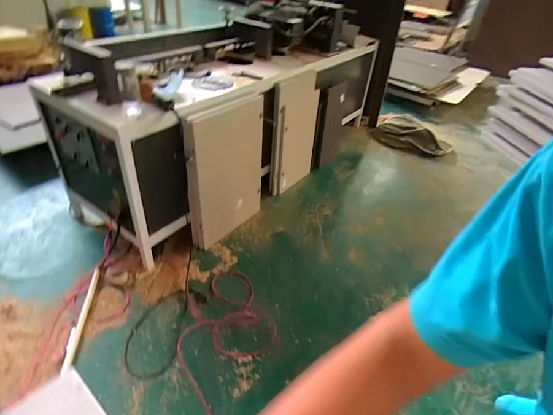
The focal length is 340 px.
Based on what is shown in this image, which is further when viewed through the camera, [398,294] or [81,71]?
[398,294]

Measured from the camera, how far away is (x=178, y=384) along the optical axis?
1.329m

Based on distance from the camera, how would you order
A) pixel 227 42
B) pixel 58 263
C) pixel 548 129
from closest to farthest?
pixel 548 129 → pixel 58 263 → pixel 227 42

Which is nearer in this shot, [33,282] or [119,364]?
[119,364]

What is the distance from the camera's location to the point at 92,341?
1.365m

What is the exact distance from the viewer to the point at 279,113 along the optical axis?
205.6 centimetres

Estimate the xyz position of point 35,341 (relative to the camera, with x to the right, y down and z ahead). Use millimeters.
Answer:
(-985, 550, 1402)

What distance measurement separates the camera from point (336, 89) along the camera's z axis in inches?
103.19

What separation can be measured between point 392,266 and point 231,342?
0.983m

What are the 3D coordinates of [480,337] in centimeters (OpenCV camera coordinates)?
(16.0, 10.2, 26.7)

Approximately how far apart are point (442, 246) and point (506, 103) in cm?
87.8

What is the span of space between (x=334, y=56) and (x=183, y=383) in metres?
2.213

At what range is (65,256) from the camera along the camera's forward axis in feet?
6.187

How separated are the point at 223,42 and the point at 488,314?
7.479ft

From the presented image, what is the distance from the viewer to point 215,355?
1411 mm

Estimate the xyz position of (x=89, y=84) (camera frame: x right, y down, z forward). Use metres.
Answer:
(-0.837, -0.552, 1.535)

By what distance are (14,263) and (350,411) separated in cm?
200.7

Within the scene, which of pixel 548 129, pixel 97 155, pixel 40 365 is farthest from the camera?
pixel 548 129

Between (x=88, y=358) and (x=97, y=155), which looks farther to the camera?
(x=97, y=155)

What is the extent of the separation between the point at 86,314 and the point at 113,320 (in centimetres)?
12.0

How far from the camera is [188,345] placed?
1430mm

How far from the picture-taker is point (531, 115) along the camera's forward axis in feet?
5.143

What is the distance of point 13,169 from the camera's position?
87.45 inches
